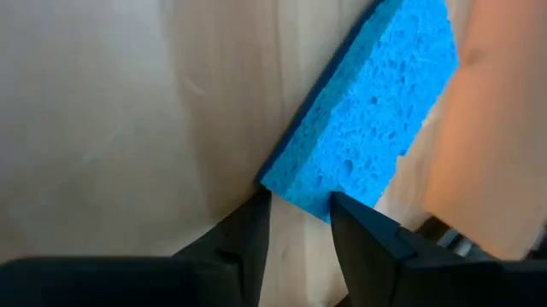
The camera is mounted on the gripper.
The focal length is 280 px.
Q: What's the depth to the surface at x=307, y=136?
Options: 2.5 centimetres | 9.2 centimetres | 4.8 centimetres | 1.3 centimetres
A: 9.2 centimetres
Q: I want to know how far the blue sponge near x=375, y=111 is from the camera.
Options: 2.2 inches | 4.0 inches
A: 4.0 inches
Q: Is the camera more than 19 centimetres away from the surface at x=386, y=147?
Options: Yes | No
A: No
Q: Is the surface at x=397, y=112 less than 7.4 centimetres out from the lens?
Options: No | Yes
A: No
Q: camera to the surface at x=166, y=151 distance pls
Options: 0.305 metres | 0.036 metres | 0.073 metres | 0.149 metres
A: 0.073 metres
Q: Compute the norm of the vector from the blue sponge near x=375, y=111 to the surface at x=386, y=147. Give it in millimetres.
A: 20 millimetres
